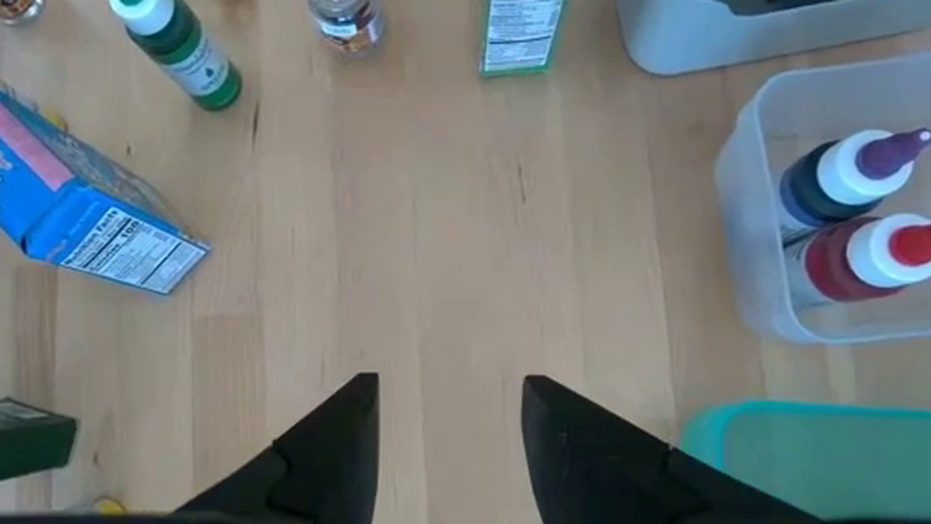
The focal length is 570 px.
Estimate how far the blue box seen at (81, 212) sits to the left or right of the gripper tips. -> Approximately 6.0 in to the left.
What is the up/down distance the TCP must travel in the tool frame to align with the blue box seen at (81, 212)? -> Offset is 0.2 in up.
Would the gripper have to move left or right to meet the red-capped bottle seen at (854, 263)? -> It's right for the red-capped bottle seen at (854, 263).
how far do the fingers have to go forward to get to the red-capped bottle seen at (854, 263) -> The red-capped bottle seen at (854, 263) is 4.9 in ahead.
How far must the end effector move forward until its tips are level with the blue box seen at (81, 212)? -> Still 5.9 in.
